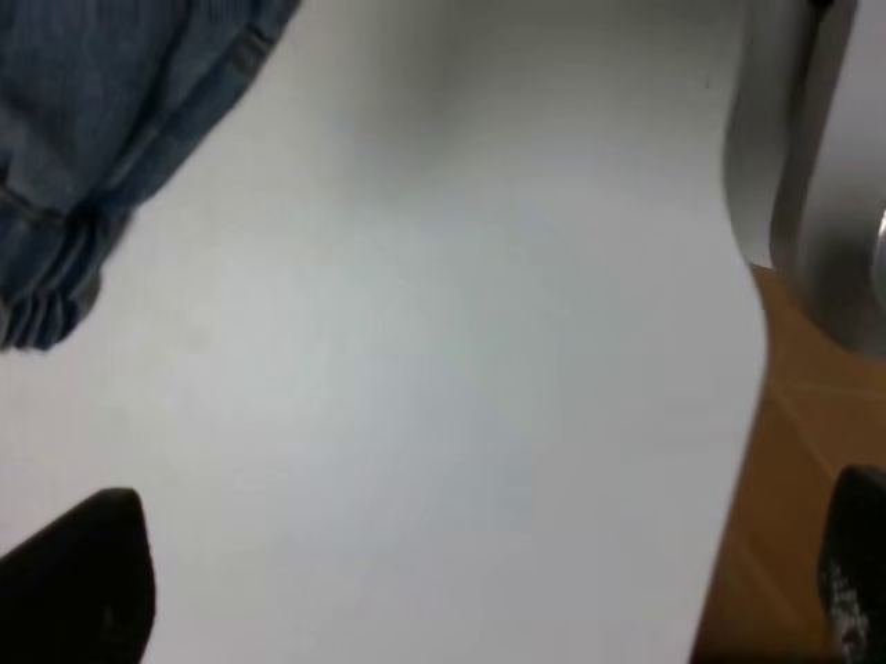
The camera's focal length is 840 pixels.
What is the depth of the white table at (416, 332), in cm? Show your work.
True span ≈ 18.8 cm
Edges: (75, 332), (764, 332)
Span in the image = 764 - 75 = 689 px
Depth = focal length * true span / span in the image = 840 * 18.8 / 689 = 22.9 cm
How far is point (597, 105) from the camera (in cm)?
20.9
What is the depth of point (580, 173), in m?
0.215
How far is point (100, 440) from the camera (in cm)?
24.7
